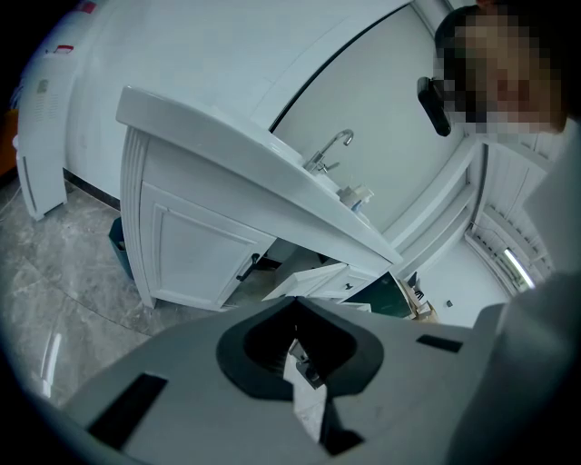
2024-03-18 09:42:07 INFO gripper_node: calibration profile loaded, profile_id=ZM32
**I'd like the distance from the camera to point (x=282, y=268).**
75.8 cm.

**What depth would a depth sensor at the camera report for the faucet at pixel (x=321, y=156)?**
59.5 cm.

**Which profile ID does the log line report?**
ZM32

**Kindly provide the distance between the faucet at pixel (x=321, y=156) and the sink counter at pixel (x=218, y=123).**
56.8 cm.

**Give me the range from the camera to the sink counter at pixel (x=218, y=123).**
12.1 cm.

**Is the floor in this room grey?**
Yes, the floor is grey.

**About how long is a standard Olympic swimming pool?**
A standard Olympic swimming pool is 50 metres long.

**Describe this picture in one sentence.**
A tilted wide-angle view from a gripper shows a white vanity with a sink tap and cabinet doors, a mirror, a grey floor, and a person with a blurred face at the upper right.

